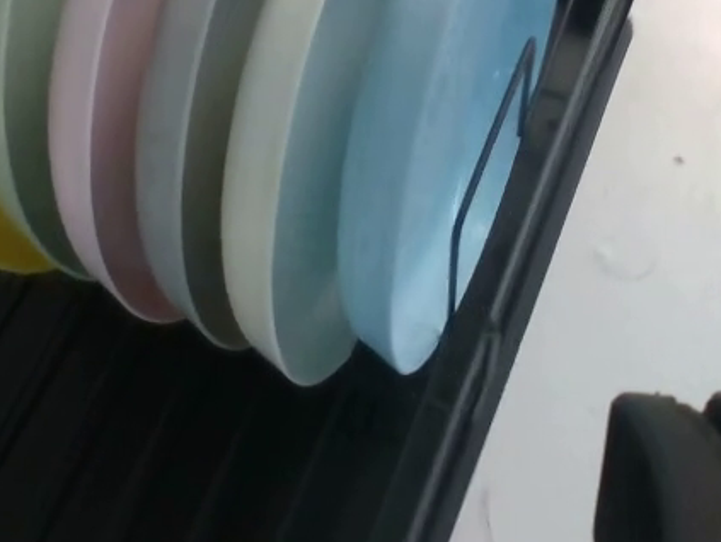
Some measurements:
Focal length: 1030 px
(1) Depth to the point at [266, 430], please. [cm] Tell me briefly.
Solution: The point at [266, 430] sits 38.6cm from the camera.
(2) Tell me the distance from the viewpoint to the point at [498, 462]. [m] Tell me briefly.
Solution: The point at [498, 462] sits 0.400m from the camera.
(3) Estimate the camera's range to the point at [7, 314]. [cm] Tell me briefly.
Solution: The point at [7, 314] appears at a camera distance of 41.6cm.
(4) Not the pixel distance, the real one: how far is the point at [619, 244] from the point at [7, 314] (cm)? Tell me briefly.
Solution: The estimated distance from the point at [7, 314] to the point at [619, 244] is 25.1cm.
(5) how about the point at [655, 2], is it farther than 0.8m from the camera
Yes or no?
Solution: No
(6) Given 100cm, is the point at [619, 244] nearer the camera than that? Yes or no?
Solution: Yes
